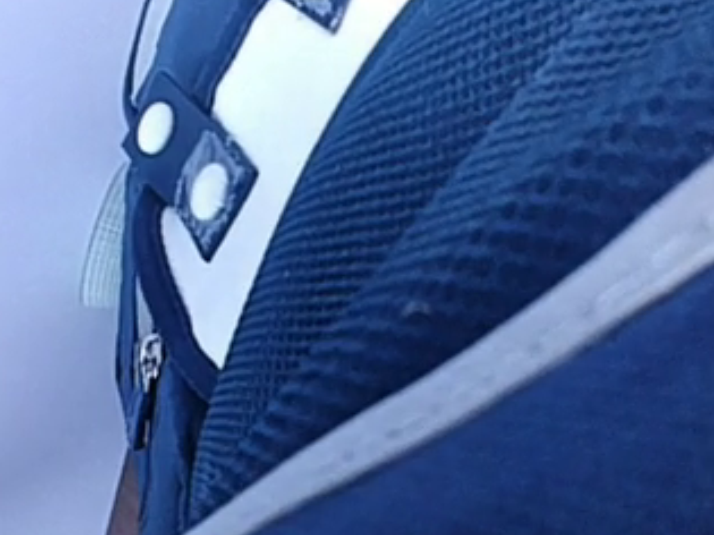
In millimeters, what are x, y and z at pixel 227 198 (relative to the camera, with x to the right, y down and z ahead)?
(-30, -16, 175)

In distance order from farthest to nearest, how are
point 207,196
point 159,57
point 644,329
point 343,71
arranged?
point 159,57 → point 207,196 → point 343,71 → point 644,329

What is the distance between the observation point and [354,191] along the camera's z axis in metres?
0.11

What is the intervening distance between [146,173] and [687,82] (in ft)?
0.53

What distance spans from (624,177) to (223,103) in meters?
0.14

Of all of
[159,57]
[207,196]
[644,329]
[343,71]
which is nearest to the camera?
[644,329]

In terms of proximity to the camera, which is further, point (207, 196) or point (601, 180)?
point (207, 196)

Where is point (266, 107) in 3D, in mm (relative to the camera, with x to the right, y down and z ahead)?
(-21, -37, 174)

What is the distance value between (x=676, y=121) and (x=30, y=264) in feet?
1.85

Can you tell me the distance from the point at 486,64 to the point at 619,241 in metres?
0.04

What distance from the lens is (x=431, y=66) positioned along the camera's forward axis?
0.10 metres

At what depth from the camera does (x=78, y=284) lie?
0.58 m

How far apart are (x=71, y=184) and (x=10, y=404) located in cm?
17.8

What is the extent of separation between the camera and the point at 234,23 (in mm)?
186

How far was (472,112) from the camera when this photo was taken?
0.09m

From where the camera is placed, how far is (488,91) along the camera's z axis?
93 mm

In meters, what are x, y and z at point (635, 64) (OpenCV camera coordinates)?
(0.028, -0.020, 0.072)

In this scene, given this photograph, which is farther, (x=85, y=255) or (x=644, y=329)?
(x=85, y=255)

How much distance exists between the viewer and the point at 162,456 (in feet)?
0.66

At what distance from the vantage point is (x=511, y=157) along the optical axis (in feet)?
0.26

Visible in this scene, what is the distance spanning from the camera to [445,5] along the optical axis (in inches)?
3.97

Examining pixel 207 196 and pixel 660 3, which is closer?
pixel 660 3
